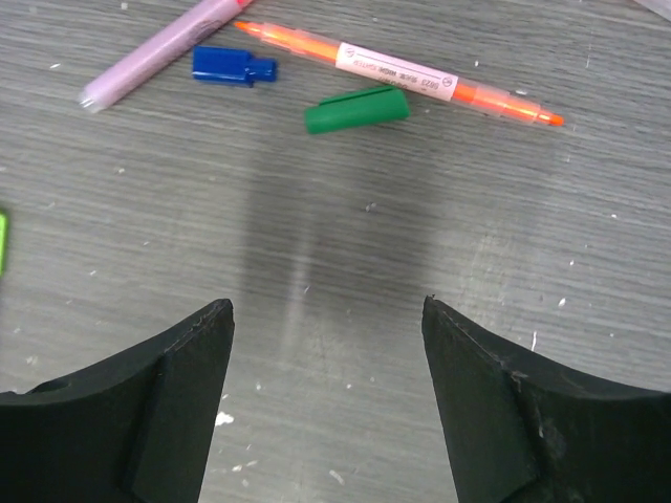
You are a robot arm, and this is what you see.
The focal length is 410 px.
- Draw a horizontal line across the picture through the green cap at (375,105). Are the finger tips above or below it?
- Below
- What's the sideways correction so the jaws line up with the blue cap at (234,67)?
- Left 3.7 centimeters
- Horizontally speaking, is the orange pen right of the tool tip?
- Yes
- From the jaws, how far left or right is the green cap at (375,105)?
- Right 2.0 centimeters
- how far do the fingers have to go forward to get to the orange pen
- 7.5 centimeters
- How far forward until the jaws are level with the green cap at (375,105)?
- 6.9 centimeters
